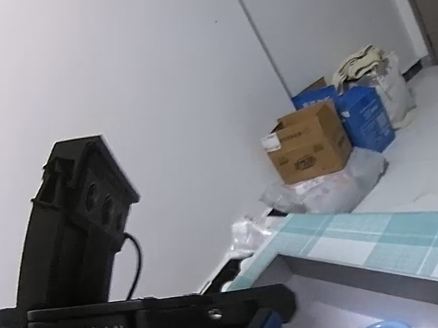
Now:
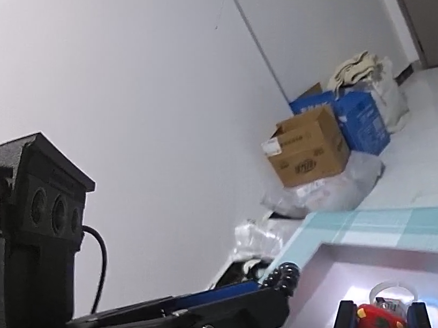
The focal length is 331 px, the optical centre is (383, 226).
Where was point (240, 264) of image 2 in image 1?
[237, 261]
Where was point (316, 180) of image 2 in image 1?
[316, 177]
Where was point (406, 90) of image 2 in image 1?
[414, 86]
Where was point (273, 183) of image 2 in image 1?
[273, 179]
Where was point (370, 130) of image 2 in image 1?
[374, 126]
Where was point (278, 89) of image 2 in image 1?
[281, 84]
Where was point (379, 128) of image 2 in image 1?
[383, 124]
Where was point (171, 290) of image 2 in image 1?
[166, 287]
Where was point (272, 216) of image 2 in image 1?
[271, 213]
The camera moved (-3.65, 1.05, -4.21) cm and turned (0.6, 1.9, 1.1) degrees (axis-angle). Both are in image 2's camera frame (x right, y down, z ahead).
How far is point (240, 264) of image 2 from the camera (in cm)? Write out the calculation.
In image 1: (237, 261)
Lens distortion: too large to triangulate
Depth ≈ 112.6 cm
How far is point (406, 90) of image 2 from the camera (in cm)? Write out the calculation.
In image 1: (414, 86)
Lens distortion: too large to triangulate
Depth ≈ 211.5 cm
